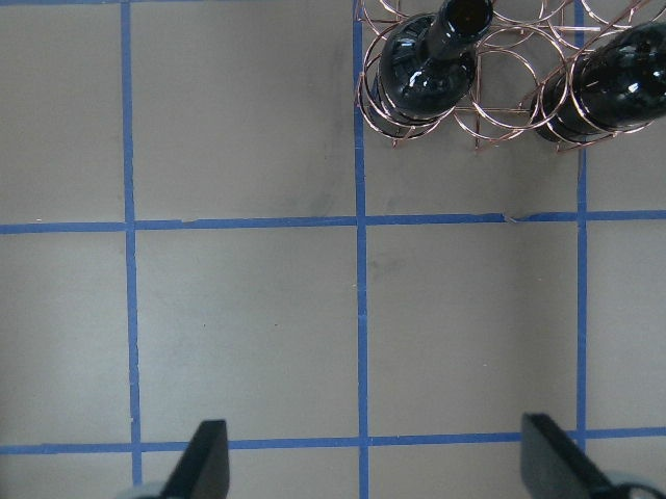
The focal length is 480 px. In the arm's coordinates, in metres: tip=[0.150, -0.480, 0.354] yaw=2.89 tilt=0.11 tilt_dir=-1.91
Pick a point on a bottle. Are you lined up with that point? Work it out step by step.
Bottle: pixel (618, 83)
Spot straight below the gripper: (345, 310)
Offset right in the image ≈ 0.203 m
Offset up in the image ≈ 0.182 m
Image right, in the arm's axes = (cos(yaw), sin(yaw)) = (cos(2.89), sin(2.89)) = (-0.969, 0.249)
Image up, in the arm's axes = (-sin(yaw), cos(yaw)) = (-0.249, -0.969)
Move = offset right * image right + offset up * image up = 0.203 * (-0.969, 0.249) + 0.182 * (-0.249, -0.969) = (-0.242, -0.126) m
Goal = tip + move = (0.150, -0.480) + (-0.242, -0.126) = (-0.092, -0.606) m
Distance to move = sqrt((-0.242)^2 + (-0.126)^2) = 0.273 m
Lined up (within 0.02 m)? 0.273 >= 0.02, so no
